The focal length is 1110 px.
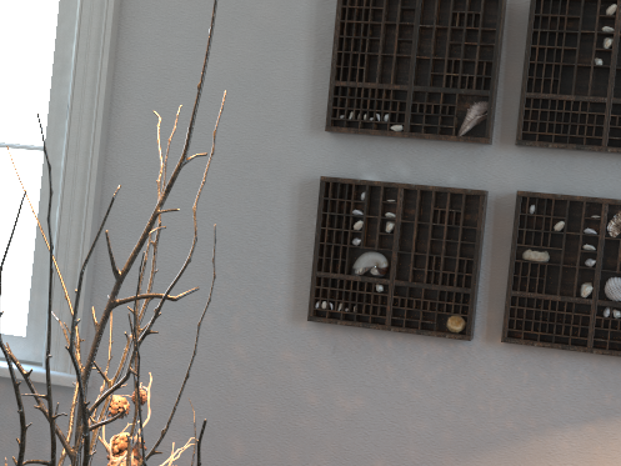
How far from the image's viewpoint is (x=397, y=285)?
10.1 feet

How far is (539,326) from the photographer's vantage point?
303 centimetres

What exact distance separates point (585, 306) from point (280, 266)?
0.87 meters

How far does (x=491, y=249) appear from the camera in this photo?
3.08 m

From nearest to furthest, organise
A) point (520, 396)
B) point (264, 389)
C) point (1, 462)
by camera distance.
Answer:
point (520, 396)
point (264, 389)
point (1, 462)

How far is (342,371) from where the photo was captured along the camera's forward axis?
3.18m

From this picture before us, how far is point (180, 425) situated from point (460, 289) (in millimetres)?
943

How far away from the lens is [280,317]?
10.6 feet

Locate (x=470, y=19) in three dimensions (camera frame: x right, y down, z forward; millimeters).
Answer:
(444, -592, 3101)

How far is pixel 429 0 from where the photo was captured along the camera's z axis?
10.3ft

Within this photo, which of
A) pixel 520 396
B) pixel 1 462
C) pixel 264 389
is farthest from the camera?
pixel 1 462

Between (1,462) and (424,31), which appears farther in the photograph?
(1,462)

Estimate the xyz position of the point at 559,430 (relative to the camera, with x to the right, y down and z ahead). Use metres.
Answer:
(0.68, 0.54, 3.01)

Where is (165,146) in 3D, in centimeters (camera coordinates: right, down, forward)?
(-44, -26, 335)

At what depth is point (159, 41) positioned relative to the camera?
133 inches

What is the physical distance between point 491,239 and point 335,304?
47 centimetres

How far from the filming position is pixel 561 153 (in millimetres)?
3043

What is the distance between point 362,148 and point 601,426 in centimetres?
102

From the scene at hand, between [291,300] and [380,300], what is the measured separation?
0.92 feet

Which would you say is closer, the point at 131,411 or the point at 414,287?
the point at 414,287

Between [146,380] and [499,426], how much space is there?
106 cm

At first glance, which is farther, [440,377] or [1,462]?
[1,462]

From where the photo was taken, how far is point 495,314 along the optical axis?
10.1ft
